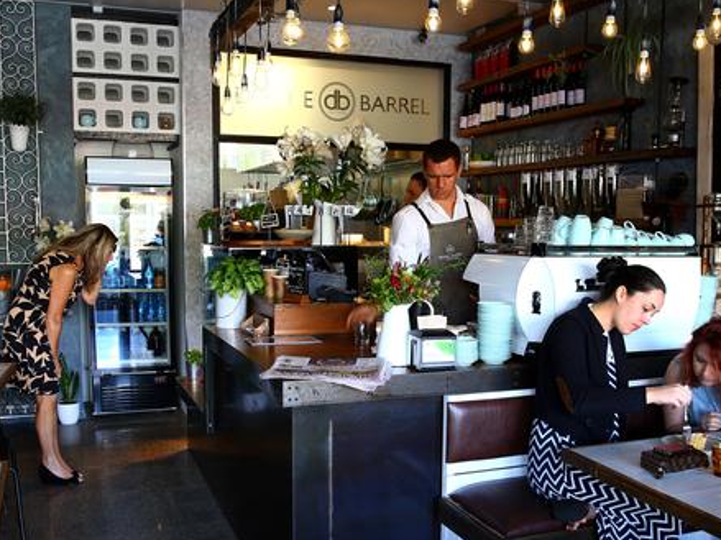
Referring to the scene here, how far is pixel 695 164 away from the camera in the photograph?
16.5 ft

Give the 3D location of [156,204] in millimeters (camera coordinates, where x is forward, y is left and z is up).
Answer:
(7022, 1884, 608)

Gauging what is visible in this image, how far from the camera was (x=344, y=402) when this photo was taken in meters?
2.96

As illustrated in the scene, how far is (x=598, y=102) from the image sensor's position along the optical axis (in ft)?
18.5

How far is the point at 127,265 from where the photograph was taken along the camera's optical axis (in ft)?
23.2

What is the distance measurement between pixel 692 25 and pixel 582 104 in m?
1.03

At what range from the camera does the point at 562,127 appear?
250 inches

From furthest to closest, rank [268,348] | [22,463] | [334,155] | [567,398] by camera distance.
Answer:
[22,463] > [334,155] > [268,348] > [567,398]

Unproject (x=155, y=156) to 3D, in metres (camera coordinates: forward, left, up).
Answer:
(7.64, 2.07, 1.14)

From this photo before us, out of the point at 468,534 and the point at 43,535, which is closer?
the point at 468,534

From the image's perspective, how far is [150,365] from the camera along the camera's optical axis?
7.17m

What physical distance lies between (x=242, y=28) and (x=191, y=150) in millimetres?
1647

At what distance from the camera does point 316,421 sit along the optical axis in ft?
9.80

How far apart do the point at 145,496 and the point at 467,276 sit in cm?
261

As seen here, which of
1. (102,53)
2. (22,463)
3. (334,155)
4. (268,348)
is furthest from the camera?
(102,53)

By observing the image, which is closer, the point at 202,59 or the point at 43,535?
the point at 43,535

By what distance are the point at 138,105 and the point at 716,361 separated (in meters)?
5.40

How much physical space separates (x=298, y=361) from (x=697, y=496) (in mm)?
1617

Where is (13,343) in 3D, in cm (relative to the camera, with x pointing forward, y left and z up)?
(458, 208, -44)

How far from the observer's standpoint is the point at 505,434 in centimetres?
323

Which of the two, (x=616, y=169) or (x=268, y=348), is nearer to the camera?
(x=268, y=348)

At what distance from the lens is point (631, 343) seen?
341cm

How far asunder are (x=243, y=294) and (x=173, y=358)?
3097 millimetres
